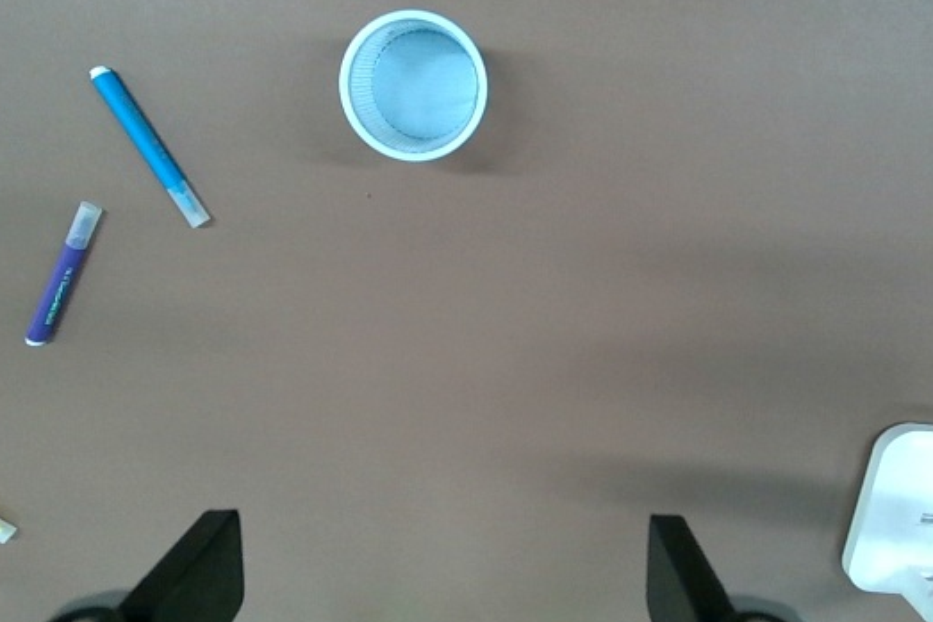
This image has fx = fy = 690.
<question>Does reaching the pale blue cup at pixel (414, 88) mean moving the hand left or right?</question>
<answer>Left.</answer>
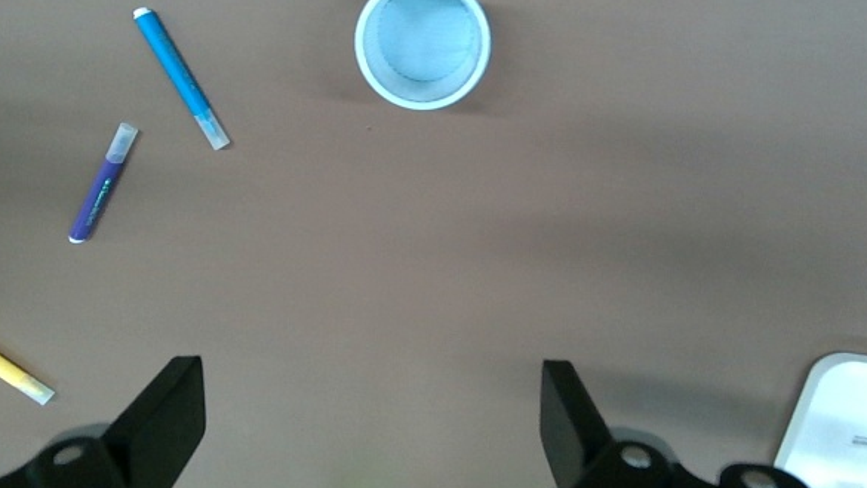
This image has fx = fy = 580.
<question>Does reaching the blue cup at pixel (424, 43) mean moving the hand left or right?</question>
<answer>Right.</answer>
